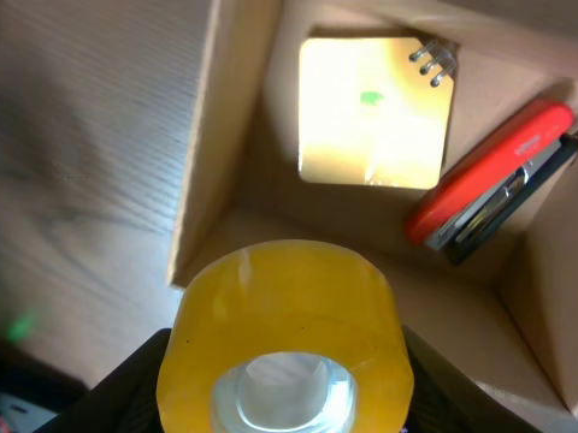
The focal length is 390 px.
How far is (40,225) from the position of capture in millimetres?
289

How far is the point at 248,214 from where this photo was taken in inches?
9.92

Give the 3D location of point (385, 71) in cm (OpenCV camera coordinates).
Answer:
(5.0, -7.5, 20.2)

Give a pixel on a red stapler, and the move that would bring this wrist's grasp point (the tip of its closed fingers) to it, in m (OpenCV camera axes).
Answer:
(487, 175), offset (0.106, -0.056, 0.111)

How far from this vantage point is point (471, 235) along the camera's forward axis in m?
0.226

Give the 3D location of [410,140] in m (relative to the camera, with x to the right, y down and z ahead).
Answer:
(0.066, -0.042, 0.214)

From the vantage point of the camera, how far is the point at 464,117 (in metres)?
0.217

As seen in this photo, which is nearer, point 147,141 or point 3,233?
point 147,141

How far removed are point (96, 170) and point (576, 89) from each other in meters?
0.287

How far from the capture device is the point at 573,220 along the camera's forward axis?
200 millimetres

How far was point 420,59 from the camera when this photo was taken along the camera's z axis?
0.647 feet

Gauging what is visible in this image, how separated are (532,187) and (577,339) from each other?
0.078 m

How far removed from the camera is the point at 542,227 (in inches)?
8.74

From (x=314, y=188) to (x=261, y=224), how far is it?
0.040 meters

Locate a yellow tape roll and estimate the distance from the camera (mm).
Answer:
(285,331), 64 mm

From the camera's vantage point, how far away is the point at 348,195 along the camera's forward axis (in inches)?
9.63

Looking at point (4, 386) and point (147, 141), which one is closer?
point (147, 141)

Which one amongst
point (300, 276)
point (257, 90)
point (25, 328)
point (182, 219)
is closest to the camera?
point (300, 276)

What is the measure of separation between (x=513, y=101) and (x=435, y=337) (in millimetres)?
132
